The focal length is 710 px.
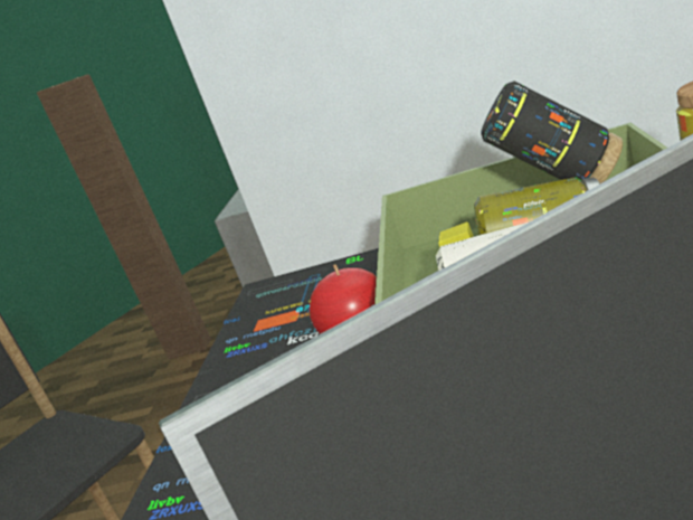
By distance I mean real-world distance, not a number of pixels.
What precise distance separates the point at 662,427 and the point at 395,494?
0.147 metres

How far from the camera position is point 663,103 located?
3.244 ft

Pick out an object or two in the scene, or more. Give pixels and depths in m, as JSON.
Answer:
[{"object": "jar", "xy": [550, 135], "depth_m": 0.709}]

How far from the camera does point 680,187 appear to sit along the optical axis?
0.348 metres

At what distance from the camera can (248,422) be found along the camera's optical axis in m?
0.271

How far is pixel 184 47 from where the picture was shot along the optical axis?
1.021 metres

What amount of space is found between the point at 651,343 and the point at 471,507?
0.121 m

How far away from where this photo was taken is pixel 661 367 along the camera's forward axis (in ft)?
1.133

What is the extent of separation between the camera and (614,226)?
33.4cm

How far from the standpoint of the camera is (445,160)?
1.048 metres

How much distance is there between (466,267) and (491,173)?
56.5 cm

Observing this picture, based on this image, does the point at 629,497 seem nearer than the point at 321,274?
Yes

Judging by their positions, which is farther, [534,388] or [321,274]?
[321,274]

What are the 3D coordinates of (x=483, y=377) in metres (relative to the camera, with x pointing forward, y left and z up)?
(0.308, -0.060, -0.051)

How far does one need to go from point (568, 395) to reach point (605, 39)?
0.774 meters

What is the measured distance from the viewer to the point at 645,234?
341 mm

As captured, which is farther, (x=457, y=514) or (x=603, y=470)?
(x=603, y=470)

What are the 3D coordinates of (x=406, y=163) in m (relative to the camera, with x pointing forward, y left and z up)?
(1.055, -0.088, 0.141)
